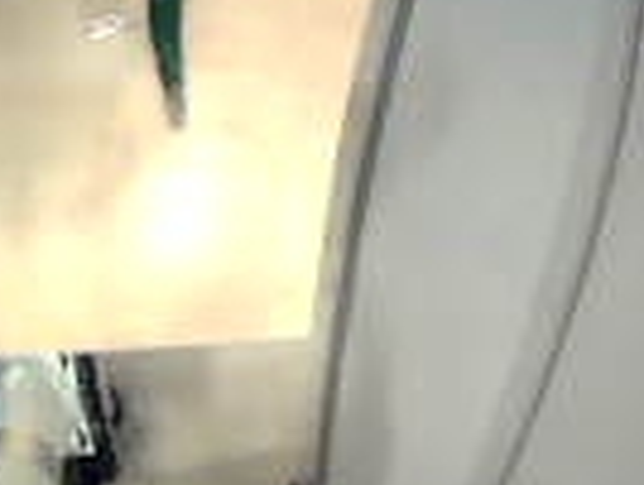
Question: Distance from camera: which is greater, point (377, 319) or the plain wall @ (607, 208)?
Answer: point (377, 319)

Question: Find the distance between point (545, 84) and the camera. Roughly is fine.
Answer: approximately 64 cm

Question: How far away does point (641, 367) sit from the point where this was shot? Roughly is fine.
Answer: approximately 42 cm

